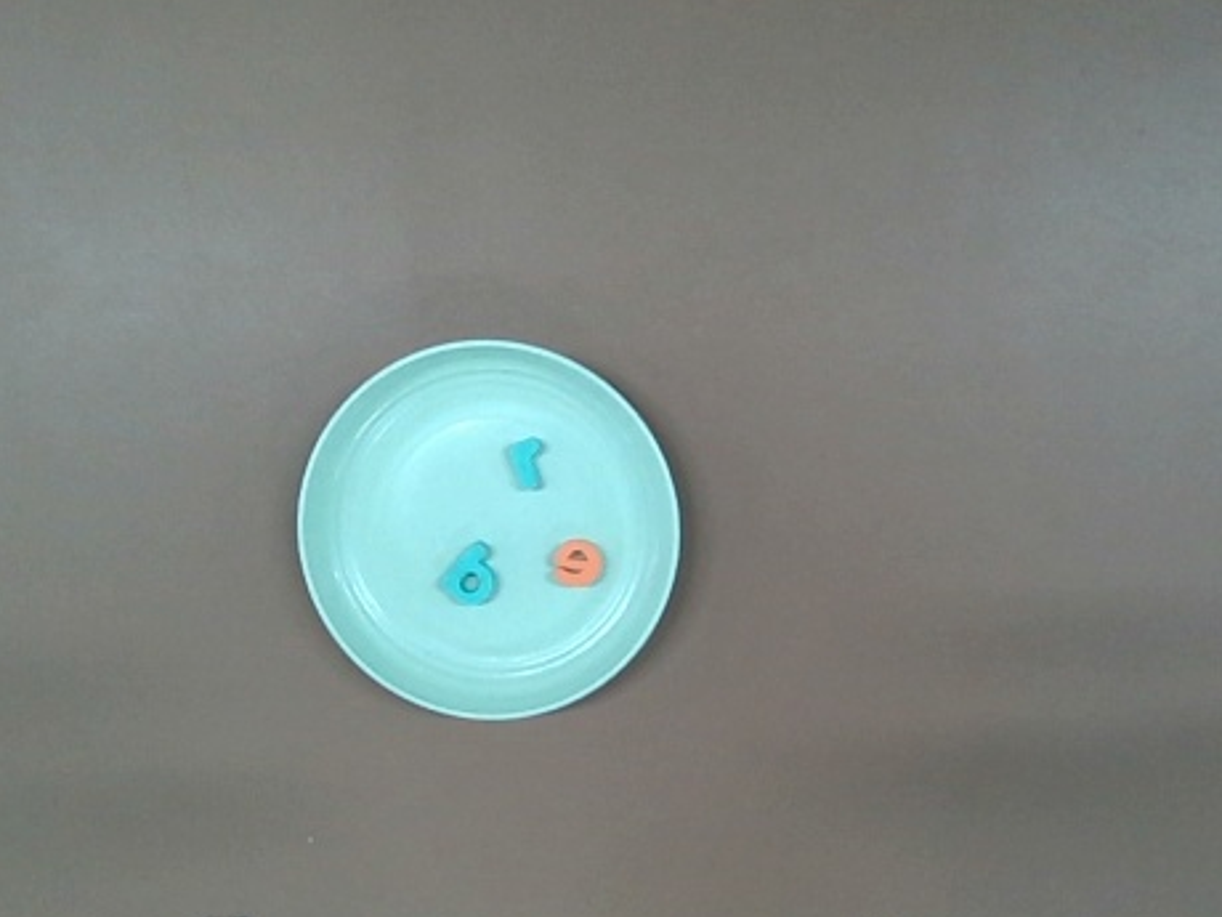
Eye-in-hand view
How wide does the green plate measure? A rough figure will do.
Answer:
8 inches.
